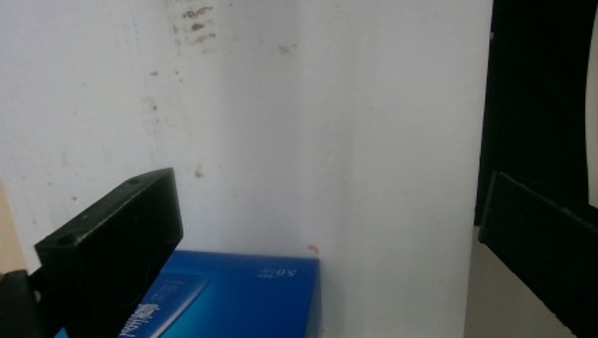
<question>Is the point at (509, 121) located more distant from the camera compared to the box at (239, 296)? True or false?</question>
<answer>true</answer>
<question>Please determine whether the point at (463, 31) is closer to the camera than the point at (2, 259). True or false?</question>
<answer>true</answer>
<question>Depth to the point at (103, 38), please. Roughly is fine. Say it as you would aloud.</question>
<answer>two hundred eighty-five millimetres</answer>
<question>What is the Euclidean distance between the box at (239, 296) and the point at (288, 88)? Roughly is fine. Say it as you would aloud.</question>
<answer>one hundred eighty-one millimetres</answer>
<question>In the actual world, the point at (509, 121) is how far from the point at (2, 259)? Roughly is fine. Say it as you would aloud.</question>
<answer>five hundred ninety-eight millimetres</answer>
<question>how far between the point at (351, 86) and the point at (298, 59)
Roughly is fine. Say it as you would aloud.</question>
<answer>fifty-one millimetres</answer>
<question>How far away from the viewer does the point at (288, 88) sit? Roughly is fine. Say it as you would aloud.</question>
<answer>two hundred sixty-nine millimetres</answer>
